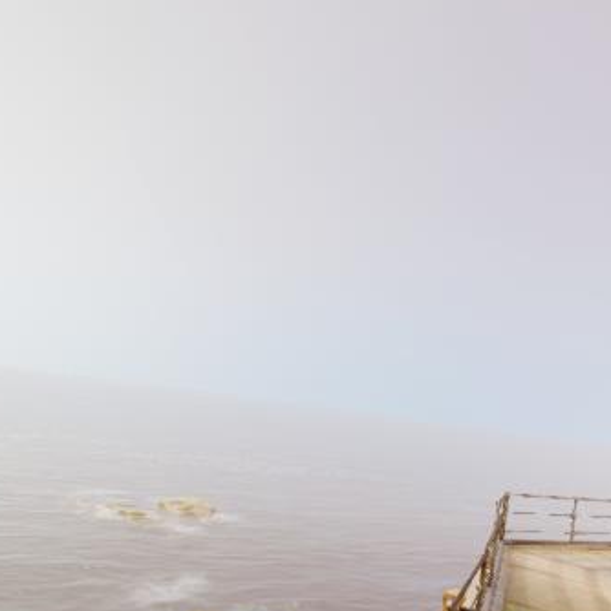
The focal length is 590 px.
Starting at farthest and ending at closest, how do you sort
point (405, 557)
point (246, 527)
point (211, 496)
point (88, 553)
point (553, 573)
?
point (211, 496)
point (246, 527)
point (405, 557)
point (88, 553)
point (553, 573)

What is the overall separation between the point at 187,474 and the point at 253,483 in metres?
8.44

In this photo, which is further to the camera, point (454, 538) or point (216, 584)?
point (454, 538)

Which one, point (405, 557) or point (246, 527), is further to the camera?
point (246, 527)

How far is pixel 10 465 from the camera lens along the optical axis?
63.2m

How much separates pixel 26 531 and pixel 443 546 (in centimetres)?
3325

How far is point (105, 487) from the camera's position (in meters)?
57.1

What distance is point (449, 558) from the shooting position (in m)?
44.2

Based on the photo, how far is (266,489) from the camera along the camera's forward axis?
6781 centimetres

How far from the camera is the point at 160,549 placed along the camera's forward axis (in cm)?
3766

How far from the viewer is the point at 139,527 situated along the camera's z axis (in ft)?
131

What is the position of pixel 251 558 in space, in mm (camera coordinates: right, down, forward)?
(-3664, 17424, 37938)

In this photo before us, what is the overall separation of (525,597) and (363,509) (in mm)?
57677

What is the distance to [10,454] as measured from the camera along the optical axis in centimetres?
7086

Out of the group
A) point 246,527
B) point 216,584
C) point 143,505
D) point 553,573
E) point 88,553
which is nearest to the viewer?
point 553,573

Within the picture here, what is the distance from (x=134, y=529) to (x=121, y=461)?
126 feet

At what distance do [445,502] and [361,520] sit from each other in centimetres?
2394

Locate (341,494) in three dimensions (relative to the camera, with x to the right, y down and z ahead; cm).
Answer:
(454, 2402, 7051)

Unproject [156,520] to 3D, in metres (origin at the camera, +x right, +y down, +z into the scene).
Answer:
(-11.20, 16.37, 42.52)

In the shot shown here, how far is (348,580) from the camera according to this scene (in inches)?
1396

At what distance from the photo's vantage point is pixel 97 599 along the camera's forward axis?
2782cm

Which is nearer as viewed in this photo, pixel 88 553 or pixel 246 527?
pixel 88 553

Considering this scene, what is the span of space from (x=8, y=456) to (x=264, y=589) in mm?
49939
